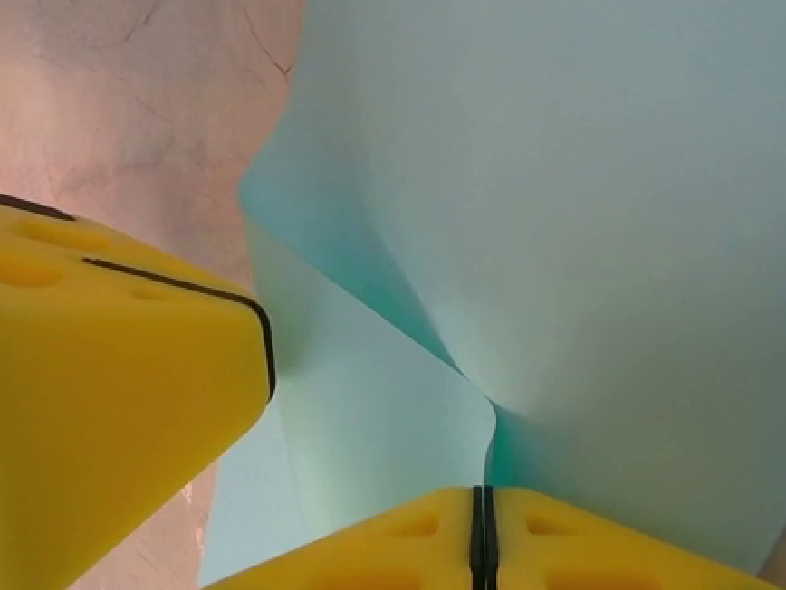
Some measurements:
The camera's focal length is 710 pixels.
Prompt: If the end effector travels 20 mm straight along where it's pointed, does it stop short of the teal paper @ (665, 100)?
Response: nope

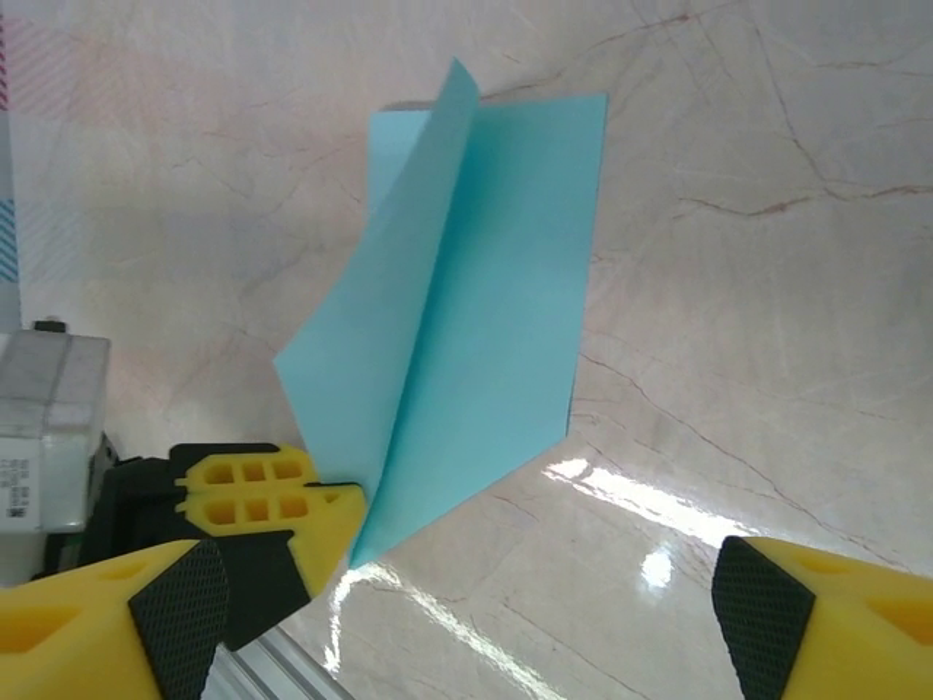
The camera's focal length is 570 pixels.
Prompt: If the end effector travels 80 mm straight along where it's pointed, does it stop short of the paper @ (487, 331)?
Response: yep

